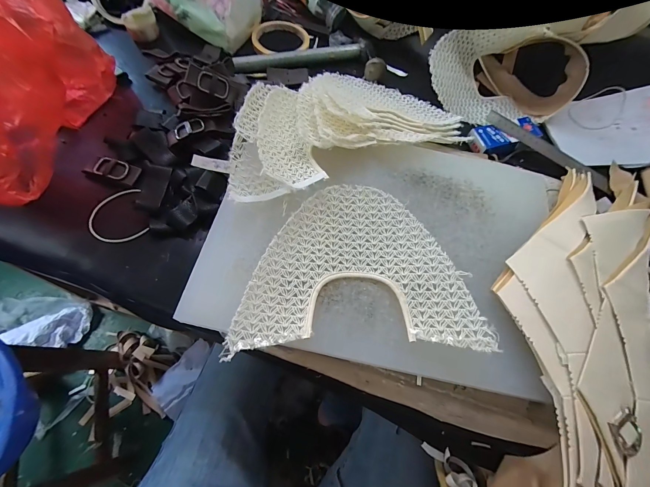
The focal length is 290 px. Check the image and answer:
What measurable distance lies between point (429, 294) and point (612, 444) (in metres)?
0.17

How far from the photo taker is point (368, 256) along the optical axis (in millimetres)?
293

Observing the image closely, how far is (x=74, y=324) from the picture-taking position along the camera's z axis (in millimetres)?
906

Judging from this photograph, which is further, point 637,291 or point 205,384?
point 205,384

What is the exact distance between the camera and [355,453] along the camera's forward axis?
381 mm

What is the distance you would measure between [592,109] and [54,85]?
2.417 ft

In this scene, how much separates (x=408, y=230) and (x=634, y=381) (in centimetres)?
22.2

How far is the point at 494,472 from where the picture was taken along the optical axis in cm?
30.2

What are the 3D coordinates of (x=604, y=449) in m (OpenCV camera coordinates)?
(0.216, 0.159, 0.227)

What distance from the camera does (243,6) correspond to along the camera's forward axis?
440 millimetres

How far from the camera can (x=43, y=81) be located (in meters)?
0.28

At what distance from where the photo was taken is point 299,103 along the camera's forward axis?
0.34m

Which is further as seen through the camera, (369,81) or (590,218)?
(369,81)

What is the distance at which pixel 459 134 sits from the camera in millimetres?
408

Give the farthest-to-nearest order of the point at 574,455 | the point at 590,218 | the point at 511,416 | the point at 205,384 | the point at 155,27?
1. the point at 155,27
2. the point at 205,384
3. the point at 590,218
4. the point at 511,416
5. the point at 574,455

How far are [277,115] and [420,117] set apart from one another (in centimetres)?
22.1

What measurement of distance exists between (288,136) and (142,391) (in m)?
0.92

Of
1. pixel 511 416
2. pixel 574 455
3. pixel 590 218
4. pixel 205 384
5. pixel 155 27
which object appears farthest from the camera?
pixel 155 27

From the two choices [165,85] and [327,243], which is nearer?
[327,243]

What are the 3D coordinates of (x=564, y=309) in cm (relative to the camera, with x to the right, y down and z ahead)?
(21.4, 5.9, 26.2)

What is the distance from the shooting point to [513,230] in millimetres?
321

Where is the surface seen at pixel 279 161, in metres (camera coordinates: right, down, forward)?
(-0.046, -0.083, 0.296)

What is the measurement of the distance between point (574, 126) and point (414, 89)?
267 millimetres
